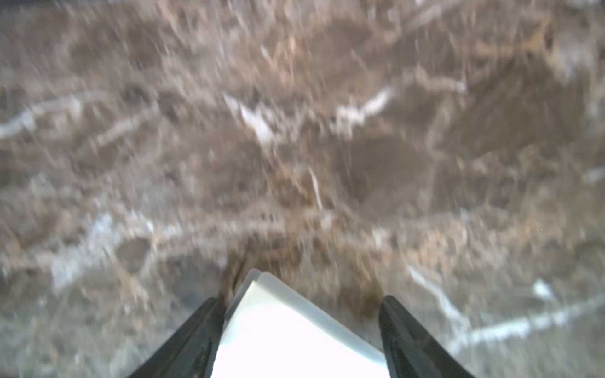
From the viewpoint of this photo, the surface at x=468, y=299 is 0.10 m away.
The z-distance from the camera to the surface at x=540, y=293 is 0.10 m.
By my estimate, the surface at x=215, y=300 is 0.09 m from the camera.
From the viewpoint of this photo, the surface at x=383, y=135 is 0.10 m away.
A string stretched from the surface at x=383, y=135 to the surface at x=468, y=299 would measure 0.08 m.
